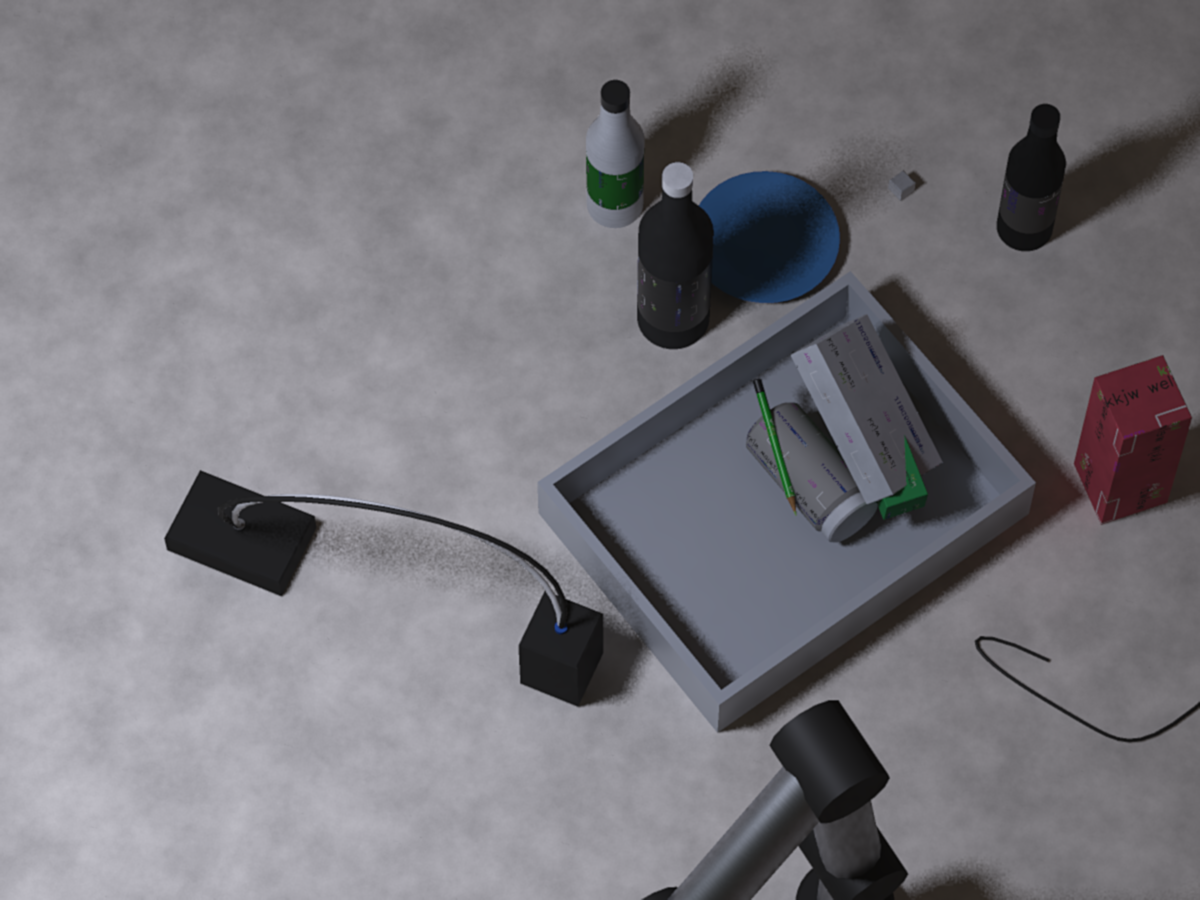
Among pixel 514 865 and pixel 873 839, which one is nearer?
pixel 873 839

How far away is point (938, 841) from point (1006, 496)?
0.355m

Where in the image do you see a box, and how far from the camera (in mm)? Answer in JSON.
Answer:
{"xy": [865, 407], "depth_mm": 4112}

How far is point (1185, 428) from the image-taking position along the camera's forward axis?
13.267 ft

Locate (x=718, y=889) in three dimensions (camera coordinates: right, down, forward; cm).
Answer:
(10.4, 38.4, 360.5)

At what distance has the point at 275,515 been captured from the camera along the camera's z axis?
13.663 feet

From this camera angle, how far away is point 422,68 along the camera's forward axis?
4428 mm

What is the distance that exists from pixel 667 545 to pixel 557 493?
135 mm

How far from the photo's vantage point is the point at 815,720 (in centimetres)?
355.8

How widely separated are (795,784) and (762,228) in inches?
36.74

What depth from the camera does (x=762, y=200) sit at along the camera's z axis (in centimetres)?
435.0

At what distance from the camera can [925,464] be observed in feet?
13.597

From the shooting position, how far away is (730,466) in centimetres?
422.1

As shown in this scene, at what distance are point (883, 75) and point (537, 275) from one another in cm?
44.2

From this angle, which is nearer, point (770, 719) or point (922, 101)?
point (770, 719)

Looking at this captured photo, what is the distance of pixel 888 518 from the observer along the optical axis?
419.6cm

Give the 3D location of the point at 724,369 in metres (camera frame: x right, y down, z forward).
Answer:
(0.127, -0.082, 4.192)
